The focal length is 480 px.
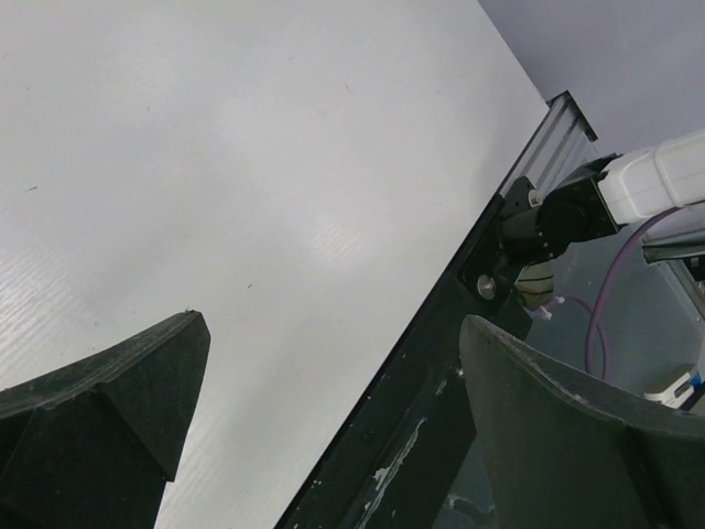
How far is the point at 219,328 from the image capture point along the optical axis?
1.244ft

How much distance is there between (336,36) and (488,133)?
0.768 feet

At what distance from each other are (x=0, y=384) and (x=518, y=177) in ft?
1.931

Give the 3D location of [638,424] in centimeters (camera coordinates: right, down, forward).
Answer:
(4.0, 2.2, 6.6)

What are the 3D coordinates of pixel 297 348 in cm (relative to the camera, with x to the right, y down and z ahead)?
(-4.7, 7.3, 41.3)

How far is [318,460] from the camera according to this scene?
1.346 ft

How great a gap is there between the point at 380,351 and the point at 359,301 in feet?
0.171

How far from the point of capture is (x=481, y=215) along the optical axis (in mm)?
586

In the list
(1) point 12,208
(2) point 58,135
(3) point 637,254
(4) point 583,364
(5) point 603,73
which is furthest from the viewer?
(3) point 637,254

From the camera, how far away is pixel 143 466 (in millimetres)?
104

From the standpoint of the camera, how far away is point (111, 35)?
375 millimetres

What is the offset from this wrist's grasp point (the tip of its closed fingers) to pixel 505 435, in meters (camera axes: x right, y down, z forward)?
(0.040, 0.019, -0.045)

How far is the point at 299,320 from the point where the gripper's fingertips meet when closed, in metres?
0.274

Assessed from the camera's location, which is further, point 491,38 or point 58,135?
point 491,38

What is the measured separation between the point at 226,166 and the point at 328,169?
0.104 metres

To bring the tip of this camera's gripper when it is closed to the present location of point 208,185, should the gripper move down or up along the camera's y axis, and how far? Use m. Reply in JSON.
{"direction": "up", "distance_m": 0.084}

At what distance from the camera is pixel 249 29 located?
1.468 ft

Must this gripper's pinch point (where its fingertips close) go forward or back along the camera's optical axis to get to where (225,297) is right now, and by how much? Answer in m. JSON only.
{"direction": "forward", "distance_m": 0.237}

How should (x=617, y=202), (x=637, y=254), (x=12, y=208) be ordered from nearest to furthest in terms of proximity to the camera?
(x=12, y=208)
(x=617, y=202)
(x=637, y=254)

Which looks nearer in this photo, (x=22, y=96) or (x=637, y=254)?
(x=22, y=96)

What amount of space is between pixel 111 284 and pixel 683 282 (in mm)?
915

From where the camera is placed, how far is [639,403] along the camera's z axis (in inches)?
3.16

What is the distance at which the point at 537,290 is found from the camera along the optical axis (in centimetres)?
60.6

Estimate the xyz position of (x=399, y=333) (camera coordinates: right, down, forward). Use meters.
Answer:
(0.046, 0.069, 0.477)

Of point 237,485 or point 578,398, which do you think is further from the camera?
point 237,485

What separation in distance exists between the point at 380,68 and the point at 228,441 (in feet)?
1.348

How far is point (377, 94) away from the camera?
1.712 feet
